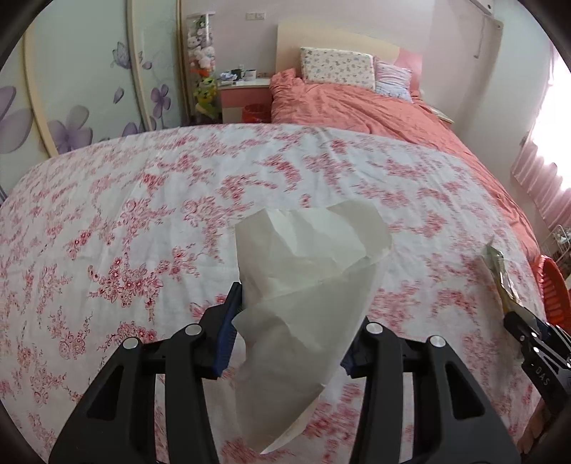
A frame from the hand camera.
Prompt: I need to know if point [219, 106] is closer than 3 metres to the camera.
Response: yes

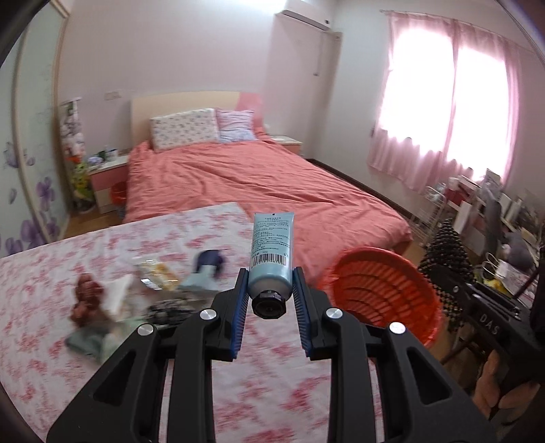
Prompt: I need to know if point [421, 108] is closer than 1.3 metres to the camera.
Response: no

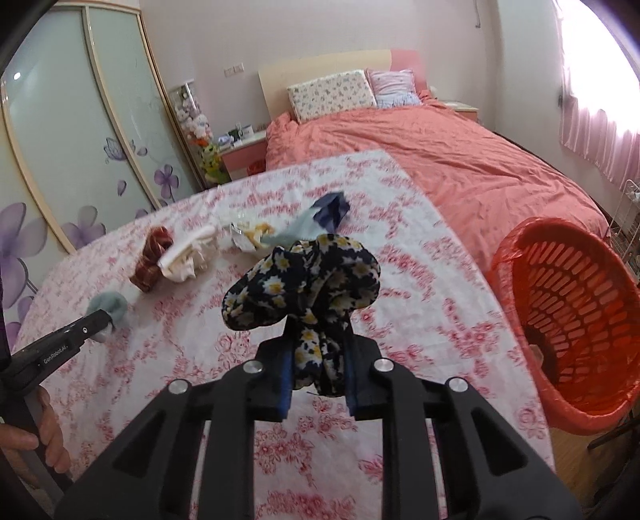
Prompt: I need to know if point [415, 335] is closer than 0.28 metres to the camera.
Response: yes

